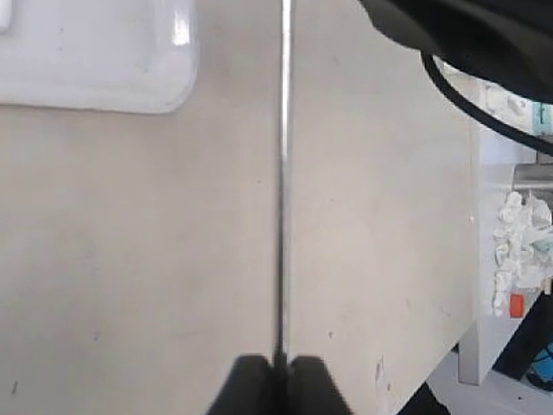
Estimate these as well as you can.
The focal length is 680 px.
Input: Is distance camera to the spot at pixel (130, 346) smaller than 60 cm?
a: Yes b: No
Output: a
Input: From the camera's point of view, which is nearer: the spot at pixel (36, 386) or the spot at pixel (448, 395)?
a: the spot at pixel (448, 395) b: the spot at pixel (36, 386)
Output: b
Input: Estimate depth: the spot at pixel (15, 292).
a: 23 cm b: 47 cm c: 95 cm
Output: a
